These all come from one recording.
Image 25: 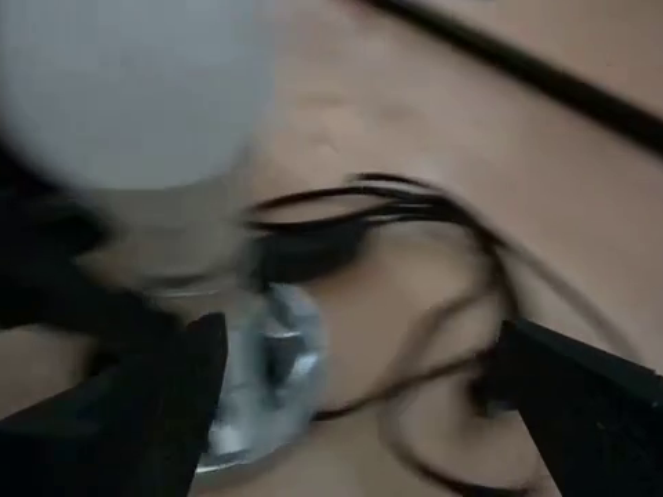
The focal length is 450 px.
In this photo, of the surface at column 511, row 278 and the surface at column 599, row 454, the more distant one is the surface at column 511, row 278.
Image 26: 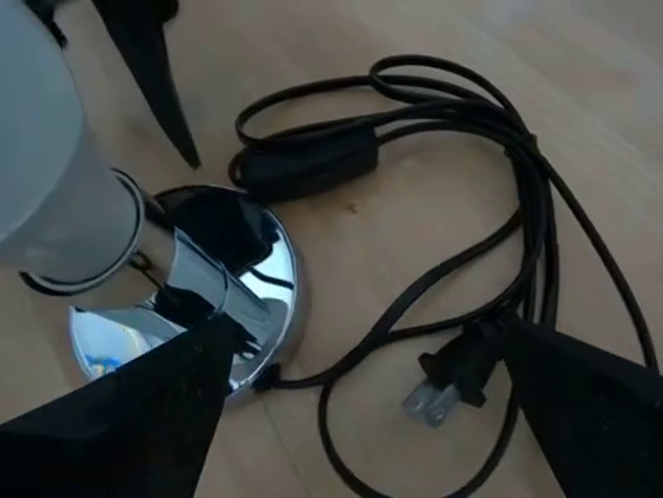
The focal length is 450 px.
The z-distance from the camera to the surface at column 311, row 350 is 18 centimeters.
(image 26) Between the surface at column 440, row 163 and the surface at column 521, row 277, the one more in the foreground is the surface at column 521, row 277.
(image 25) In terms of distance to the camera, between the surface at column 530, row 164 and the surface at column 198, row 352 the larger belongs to the surface at column 530, row 164.
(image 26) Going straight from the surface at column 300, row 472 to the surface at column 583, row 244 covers 14 centimeters.
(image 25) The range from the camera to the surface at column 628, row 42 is 48 centimeters.
